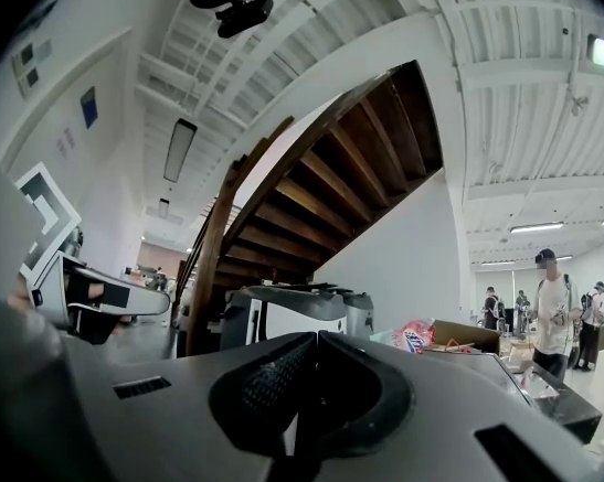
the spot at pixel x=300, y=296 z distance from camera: 32 in.
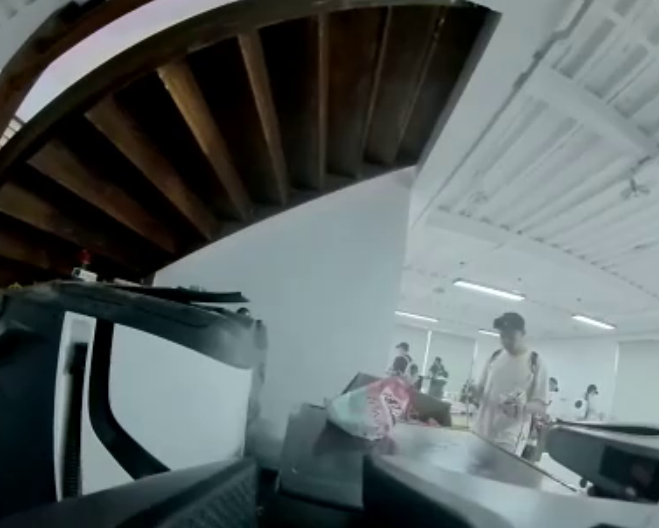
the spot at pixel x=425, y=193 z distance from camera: 93 in.
